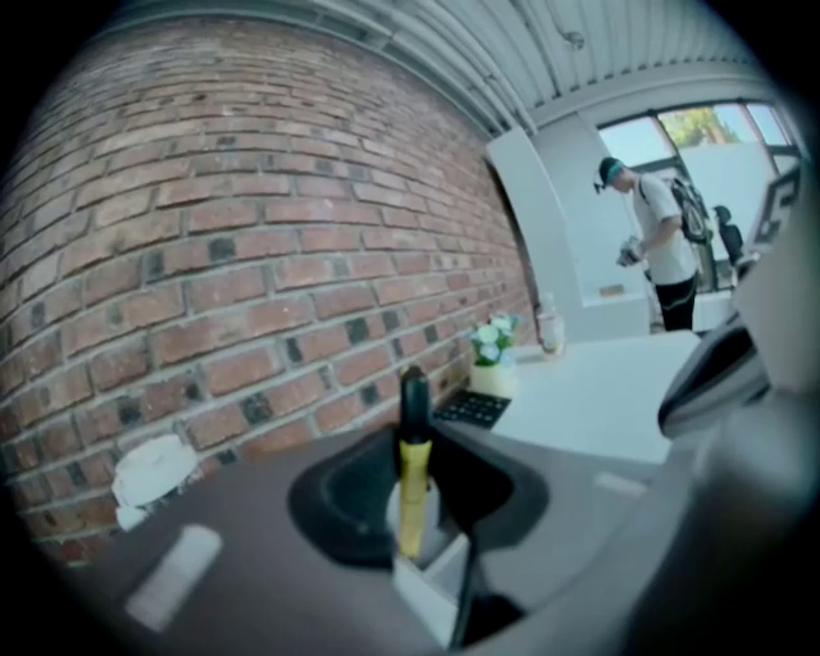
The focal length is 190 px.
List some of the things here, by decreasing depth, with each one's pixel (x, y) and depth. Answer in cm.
clear plastic bottle: [550, 322], 44.6 cm
potted flower plant: [492, 372], 36.8 cm
black keyboard: [481, 410], 32.4 cm

